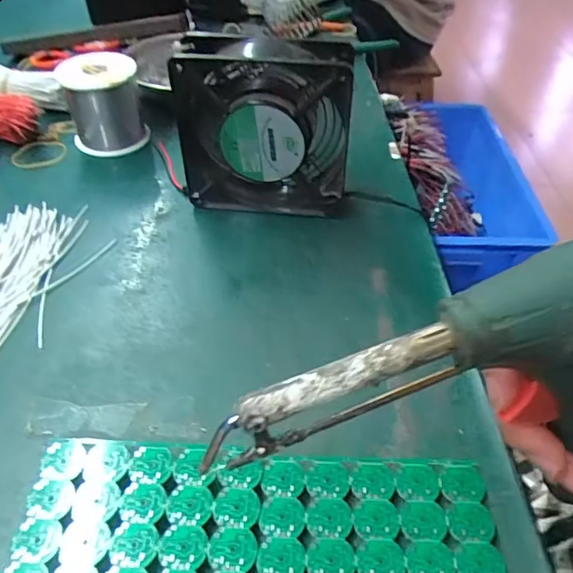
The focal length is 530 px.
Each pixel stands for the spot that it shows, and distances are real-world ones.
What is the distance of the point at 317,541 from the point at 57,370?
175mm

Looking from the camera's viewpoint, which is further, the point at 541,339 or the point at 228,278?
the point at 228,278

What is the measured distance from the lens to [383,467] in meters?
0.26

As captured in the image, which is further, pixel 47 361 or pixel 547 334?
pixel 47 361

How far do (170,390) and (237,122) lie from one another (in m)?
0.18

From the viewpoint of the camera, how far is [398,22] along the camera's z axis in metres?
1.24

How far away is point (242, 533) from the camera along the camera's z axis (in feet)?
0.79

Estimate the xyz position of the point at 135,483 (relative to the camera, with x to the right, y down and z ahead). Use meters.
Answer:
(-0.072, 0.093, 0.253)

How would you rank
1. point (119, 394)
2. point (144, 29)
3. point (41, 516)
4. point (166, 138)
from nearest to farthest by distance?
point (41, 516) < point (119, 394) < point (166, 138) < point (144, 29)

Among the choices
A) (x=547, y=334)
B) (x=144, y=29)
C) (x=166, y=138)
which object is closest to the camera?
(x=547, y=334)

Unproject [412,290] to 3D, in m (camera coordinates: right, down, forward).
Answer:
(0.085, 0.003, 0.360)

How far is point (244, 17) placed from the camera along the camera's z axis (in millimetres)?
698

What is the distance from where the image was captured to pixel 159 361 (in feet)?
1.03

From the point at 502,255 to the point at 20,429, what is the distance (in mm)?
832

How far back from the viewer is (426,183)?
3.494ft

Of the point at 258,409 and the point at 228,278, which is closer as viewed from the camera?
the point at 258,409

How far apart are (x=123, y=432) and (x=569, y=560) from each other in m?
0.25

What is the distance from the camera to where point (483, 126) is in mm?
1215

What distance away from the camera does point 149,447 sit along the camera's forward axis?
26.6 cm

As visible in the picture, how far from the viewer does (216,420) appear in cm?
28.9

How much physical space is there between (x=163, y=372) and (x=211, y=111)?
0.18 meters

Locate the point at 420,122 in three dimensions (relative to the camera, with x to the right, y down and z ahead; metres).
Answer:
(0.314, -0.383, 1.243)

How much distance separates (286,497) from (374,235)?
0.21 metres
